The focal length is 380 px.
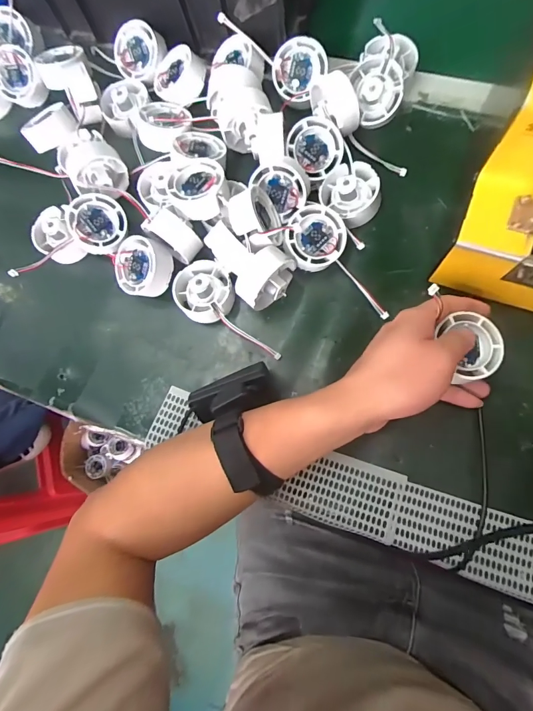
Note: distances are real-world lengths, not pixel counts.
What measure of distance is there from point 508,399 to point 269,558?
348 mm

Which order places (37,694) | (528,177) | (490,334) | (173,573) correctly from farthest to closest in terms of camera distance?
(173,573)
(490,334)
(528,177)
(37,694)

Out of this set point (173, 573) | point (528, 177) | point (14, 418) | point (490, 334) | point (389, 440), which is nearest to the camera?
point (528, 177)

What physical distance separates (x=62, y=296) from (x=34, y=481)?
2.494ft

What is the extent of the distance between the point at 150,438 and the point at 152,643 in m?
0.156

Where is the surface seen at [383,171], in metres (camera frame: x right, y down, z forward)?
(0.113, -0.179, 0.364)

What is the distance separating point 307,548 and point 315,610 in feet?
0.228

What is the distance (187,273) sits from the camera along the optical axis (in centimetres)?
36.2

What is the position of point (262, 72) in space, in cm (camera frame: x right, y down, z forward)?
(-0.4, -29.1, 38.6)

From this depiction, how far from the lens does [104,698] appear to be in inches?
8.01

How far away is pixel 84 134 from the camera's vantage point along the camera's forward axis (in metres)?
0.397

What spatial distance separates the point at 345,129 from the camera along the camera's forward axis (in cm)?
35.7

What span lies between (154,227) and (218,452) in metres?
0.209

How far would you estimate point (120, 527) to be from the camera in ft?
0.931

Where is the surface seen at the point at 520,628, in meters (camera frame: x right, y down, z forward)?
(0.291, 0.313, 0.429)

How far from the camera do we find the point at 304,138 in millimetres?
356

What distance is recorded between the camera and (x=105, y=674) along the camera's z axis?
0.694 feet

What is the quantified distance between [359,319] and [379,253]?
7.0 cm

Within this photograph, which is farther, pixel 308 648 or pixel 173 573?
pixel 173 573

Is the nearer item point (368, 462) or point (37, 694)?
point (37, 694)

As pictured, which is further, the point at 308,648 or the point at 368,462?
the point at 308,648

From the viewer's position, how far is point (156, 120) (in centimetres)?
37.5

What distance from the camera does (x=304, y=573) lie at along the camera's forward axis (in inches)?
18.52
